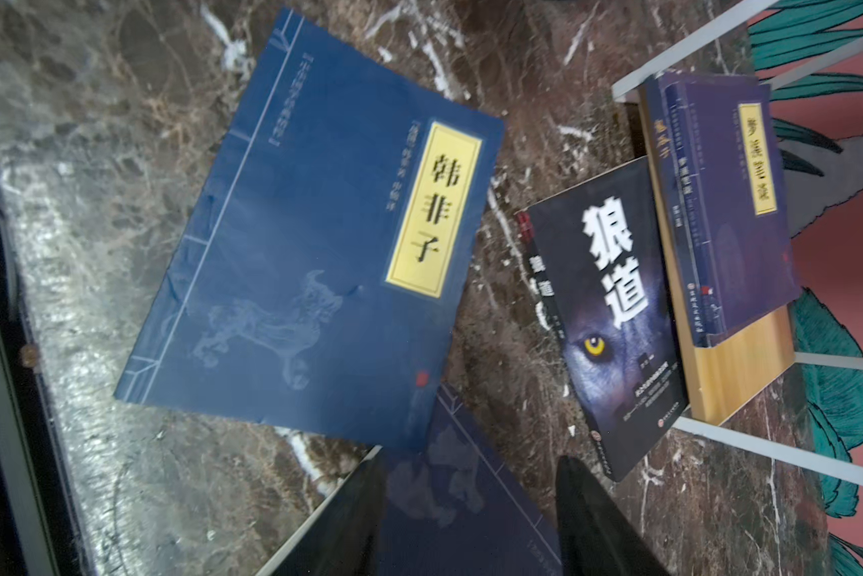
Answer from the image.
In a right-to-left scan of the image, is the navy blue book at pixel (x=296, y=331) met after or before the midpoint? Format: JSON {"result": "after"}
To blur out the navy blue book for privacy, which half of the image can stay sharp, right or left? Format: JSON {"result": "right"}
